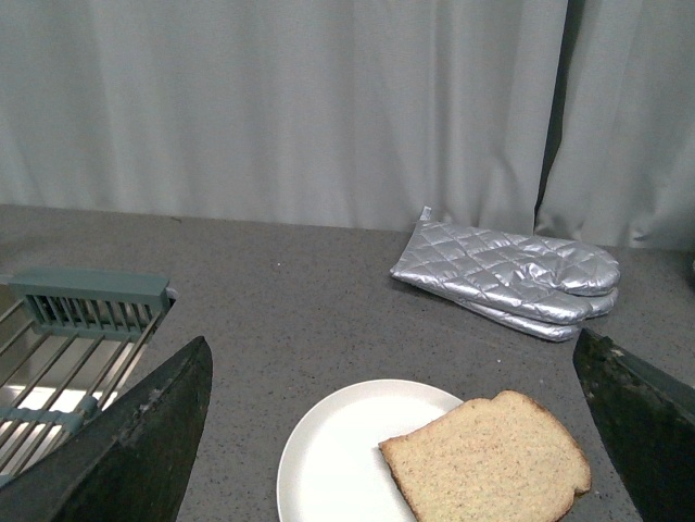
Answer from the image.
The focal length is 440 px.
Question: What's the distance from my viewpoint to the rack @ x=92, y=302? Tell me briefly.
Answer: It's about 52.3cm away.

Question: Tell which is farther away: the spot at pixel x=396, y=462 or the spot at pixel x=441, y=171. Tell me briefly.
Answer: It would be the spot at pixel x=441, y=171.

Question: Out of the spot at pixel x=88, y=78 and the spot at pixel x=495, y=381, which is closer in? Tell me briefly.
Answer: Looks like the spot at pixel x=495, y=381.

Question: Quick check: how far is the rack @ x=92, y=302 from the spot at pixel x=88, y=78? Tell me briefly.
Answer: Roughly 29.9cm.

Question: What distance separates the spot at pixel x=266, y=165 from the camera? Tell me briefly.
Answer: It's roughly 62.4cm from the lens.

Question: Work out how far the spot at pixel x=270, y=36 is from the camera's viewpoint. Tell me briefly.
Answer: Approximately 52.9cm.

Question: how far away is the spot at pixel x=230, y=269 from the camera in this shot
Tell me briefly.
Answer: 57.3cm, roughly.

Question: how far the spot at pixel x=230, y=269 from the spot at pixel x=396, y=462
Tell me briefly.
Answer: Approximately 34.0cm.

